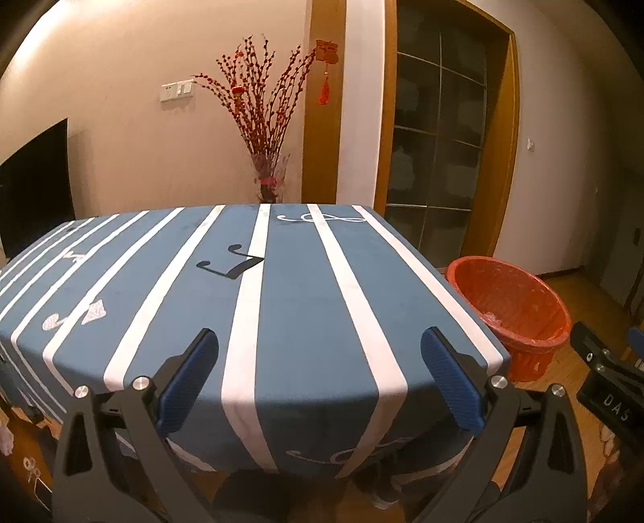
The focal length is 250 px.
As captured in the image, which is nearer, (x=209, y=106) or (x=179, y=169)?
(x=209, y=106)

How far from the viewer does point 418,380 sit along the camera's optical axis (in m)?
0.19

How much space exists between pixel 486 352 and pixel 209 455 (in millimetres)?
337

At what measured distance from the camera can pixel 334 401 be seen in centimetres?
17.9

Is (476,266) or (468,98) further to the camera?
(468,98)

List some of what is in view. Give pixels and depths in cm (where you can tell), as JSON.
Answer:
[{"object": "table", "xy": [282, 302], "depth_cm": 29.1}, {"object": "dark screen", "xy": [34, 181]}, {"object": "basket", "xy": [519, 314], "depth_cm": 42.1}]

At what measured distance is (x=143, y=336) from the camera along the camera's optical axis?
21.1 centimetres

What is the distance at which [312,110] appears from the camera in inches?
36.18

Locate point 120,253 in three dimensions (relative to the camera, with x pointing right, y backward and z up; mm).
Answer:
(-395, -370, 19)

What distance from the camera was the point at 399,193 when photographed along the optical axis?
1.50 metres

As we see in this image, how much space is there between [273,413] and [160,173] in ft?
3.86

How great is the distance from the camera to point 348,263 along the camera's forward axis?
387 mm

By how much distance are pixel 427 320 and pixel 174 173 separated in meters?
1.16

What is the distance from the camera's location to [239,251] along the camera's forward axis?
404mm

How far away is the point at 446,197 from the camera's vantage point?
155.7 centimetres

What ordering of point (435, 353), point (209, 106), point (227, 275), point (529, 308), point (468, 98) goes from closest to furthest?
point (435, 353)
point (227, 275)
point (529, 308)
point (209, 106)
point (468, 98)

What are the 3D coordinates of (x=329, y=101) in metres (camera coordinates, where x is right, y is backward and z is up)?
(0.040, -0.908, 0.698)

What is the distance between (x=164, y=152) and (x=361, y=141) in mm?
921
